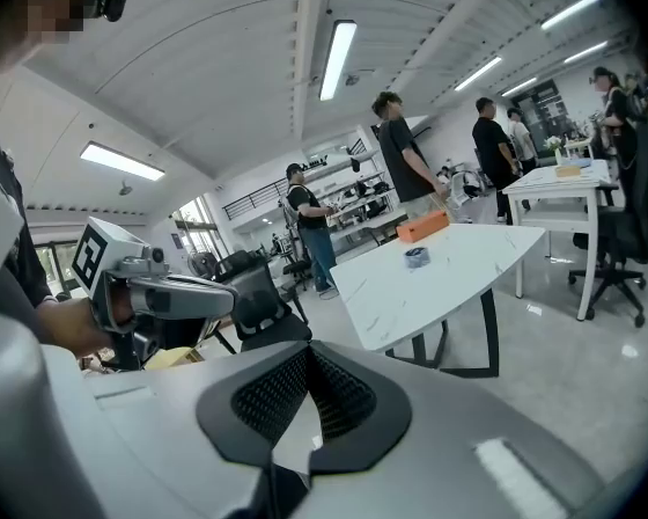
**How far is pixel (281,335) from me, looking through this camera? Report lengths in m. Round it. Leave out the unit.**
1.13

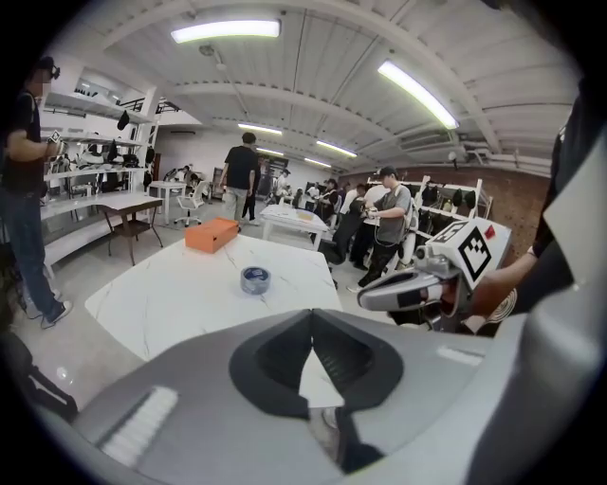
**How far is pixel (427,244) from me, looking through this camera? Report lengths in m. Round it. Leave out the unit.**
0.18

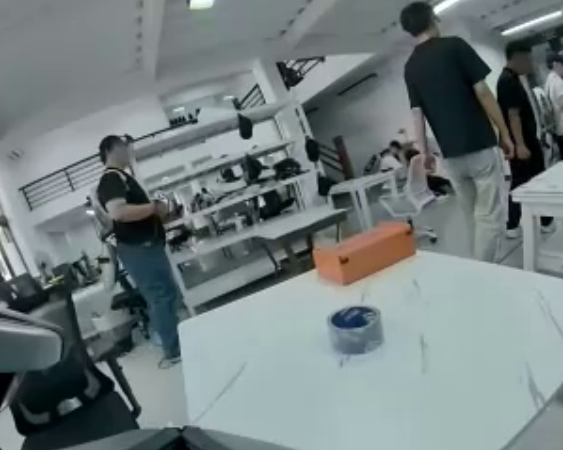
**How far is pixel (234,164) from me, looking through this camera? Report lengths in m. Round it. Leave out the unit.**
3.15

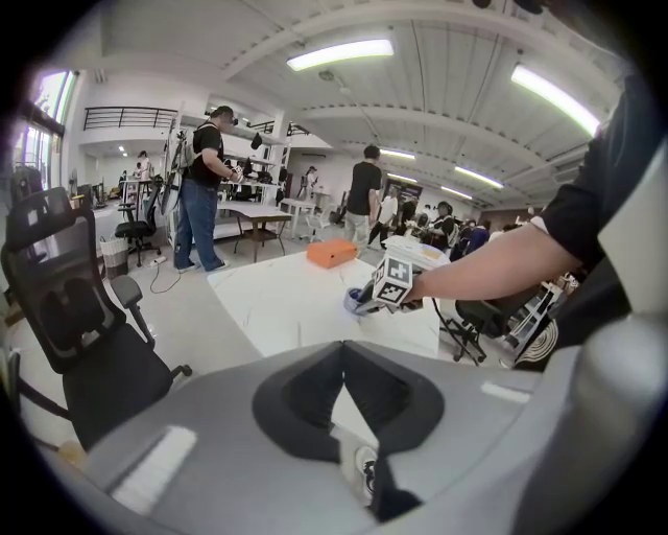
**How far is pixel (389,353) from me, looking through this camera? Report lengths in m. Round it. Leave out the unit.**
0.08

